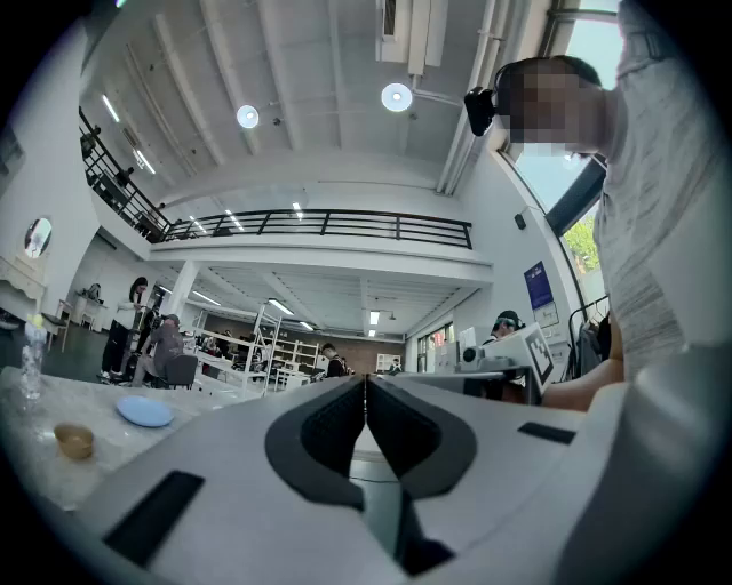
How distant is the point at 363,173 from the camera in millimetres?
3614

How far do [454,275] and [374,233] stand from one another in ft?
4.857

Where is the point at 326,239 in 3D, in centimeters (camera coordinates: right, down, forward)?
(-54.8, -73.0, 241.4)

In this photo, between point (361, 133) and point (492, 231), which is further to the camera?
point (361, 133)

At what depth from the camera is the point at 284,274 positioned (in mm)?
3370

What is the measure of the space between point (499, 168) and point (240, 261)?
437.8 centimetres

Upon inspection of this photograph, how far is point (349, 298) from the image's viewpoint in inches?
163.67

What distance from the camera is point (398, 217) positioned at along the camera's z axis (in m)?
2.923

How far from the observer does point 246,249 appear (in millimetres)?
2499

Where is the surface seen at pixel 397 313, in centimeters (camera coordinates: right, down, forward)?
(90.5, 66.2, 464.3)

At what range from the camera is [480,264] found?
7.628 ft

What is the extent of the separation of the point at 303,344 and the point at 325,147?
6.512 meters

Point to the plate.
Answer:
(144, 410)

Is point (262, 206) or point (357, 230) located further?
point (262, 206)

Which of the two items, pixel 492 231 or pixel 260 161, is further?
pixel 260 161

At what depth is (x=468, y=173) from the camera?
2.838 metres

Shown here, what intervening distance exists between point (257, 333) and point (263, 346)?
0.299 m

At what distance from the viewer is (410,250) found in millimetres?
2314
